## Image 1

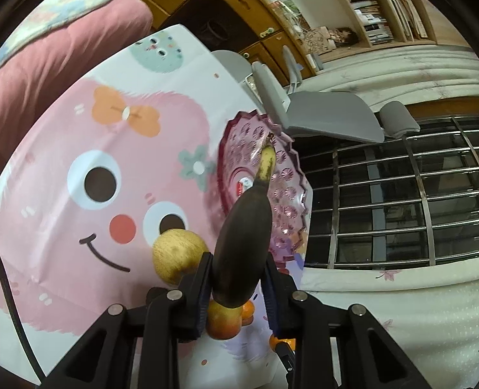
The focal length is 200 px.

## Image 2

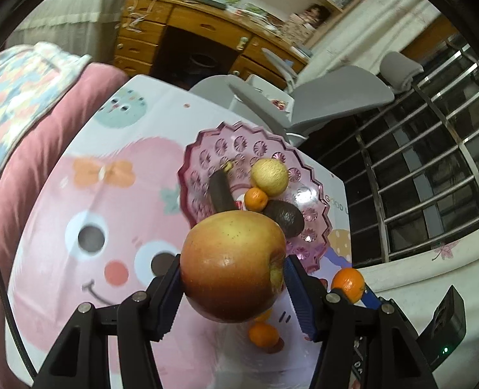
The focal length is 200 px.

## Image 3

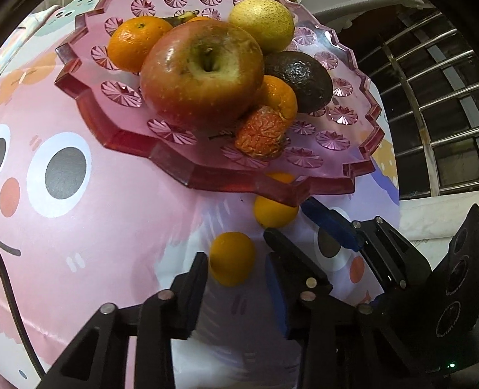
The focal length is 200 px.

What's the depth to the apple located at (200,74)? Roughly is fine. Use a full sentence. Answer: The camera depth at the apple located at (200,74) is 7 cm.
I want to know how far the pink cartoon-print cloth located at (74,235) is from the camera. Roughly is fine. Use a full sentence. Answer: By my estimate, the pink cartoon-print cloth located at (74,235) is 10 cm from the camera.
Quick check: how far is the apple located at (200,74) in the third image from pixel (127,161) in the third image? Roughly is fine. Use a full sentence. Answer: The estimated distance from pixel (127,161) in the third image to the apple located at (200,74) in the third image is 9 cm.
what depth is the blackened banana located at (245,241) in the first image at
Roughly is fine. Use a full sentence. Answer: The blackened banana located at (245,241) in the first image lies at roughly 8 cm from the camera.
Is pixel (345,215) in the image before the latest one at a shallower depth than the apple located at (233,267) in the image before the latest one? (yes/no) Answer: No
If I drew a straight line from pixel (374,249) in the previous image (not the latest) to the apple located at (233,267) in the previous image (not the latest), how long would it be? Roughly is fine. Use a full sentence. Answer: The Euclidean distance from pixel (374,249) in the previous image (not the latest) to the apple located at (233,267) in the previous image (not the latest) measures 62 cm.
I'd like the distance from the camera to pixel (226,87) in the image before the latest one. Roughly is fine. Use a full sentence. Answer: The camera is separated from pixel (226,87) in the image before the latest one by 84 cm.
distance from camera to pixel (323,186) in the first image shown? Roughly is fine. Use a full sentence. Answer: The distance from the camera to pixel (323,186) in the first image shown is 85 cm.
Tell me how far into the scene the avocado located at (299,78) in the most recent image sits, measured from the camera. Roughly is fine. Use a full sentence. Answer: Looking through the camera, the avocado located at (299,78) in the most recent image is about 13 cm away.
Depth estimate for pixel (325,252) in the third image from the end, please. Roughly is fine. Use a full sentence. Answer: The distance between the lens and pixel (325,252) in the third image from the end is 66 cm.
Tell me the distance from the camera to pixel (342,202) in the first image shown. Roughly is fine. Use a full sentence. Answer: The range from the camera to pixel (342,202) in the first image shown is 75 cm.
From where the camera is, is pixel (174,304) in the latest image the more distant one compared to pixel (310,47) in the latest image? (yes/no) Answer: No
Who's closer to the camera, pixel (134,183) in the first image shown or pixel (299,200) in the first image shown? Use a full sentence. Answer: Between pixel (134,183) in the first image shown and pixel (299,200) in the first image shown, the one more in the foreground is pixel (134,183) in the first image shown.
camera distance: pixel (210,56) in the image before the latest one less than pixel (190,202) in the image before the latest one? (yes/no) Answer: No
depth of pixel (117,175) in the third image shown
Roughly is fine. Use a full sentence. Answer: Pixel (117,175) in the third image shown has a depth from the camera of 12 cm.
